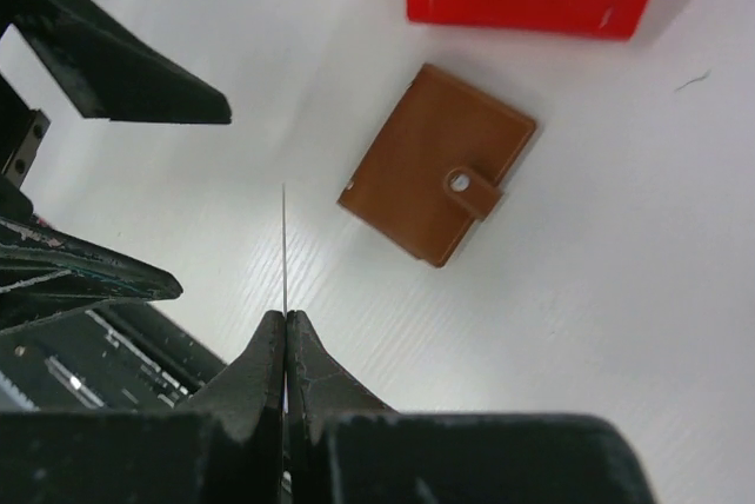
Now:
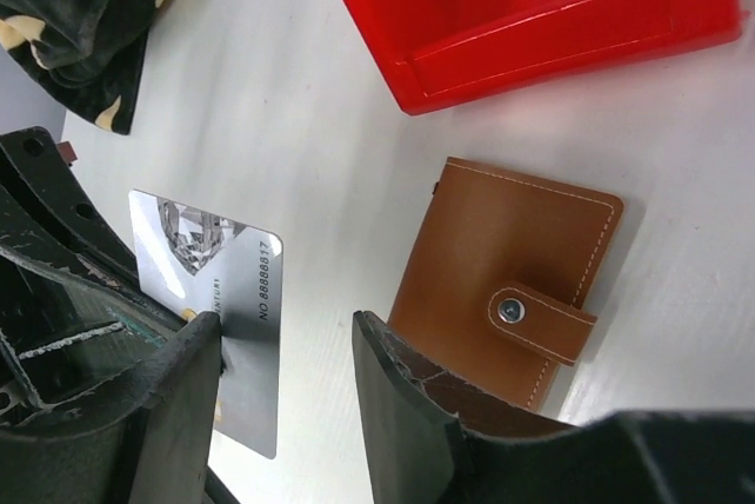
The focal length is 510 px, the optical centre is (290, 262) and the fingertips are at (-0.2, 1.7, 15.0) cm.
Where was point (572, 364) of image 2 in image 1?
[482, 221]
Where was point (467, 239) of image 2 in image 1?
[431, 127]
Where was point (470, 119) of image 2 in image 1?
[444, 33]
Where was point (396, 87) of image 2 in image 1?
out of view
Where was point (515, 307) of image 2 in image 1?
[461, 182]
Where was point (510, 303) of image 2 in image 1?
[459, 178]
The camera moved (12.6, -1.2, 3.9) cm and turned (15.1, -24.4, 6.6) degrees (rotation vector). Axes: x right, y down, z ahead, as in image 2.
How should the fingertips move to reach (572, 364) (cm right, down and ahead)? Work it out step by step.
Match in image 1: (482, 221)
Lens distortion: small
Corrected for the turn = (482, 221) rotated by (-15.1, 24.4, -6.6) degrees = (805, 322)
Parallax in x = 805 - 572 = 233 px
Pixels from centre = 805 - 290 = 515 px
Depth = (focal length * move right - pixels from centre * move ahead) / parallax = (510 * 12.6 - 515 * 3.9) / 233 = (6426 - 2008.5) / 233 = 4417.5 / 233 = 19.0 cm
Right of the camera = (x - centre x) * depth / focal length = (572 - 290) * 19.0 / 510 = 10.5 cm
Down from the camera = (y - centre y) * depth / focal length = (364 - 262) * 19.0 / 510 = 3.8 cm
From the fingertips = (right, down, depth) - fingertips = (10.5, 3.8, 19.0) - (-0.2, 1.7, 15.0) = (10.7, 2.1, 4.0) cm
Is that point where the fingertips would close? no
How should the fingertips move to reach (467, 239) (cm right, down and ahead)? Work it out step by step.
Match in image 1: (431, 127)
Lens distortion: small
Corrected for the turn = (431, 127) rotated by (-15.1, 24.4, -6.6) degrees = (688, 219)
Parallax in x = 688 - 467 = 221 px
Pixels from centre = 688 - 290 = 398 px
Depth = (focal length * move right - pixels from centre * move ahead) / parallax = (510 * 12.6 - 398 * 3.9) / 221 = (6426 - 1552.2) / 221 = 4873.8 / 221 = 22.1 cm
Right of the camera = (x - centre x) * depth / focal length = (467 - 290) * 22.1 / 510 = 7.7 cm
Down from the camera = (y - centre y) * depth / focal length = (239 - 262) * 22.1 / 510 = -1.0 cm
From the fingertips = (right, down, depth) - fingertips = (7.7, -1.0, 22.1) - (-0.2, 1.7, 15.0) = (7.9, -2.7, 7.1) cm
Is that point where the fingertips would close? no
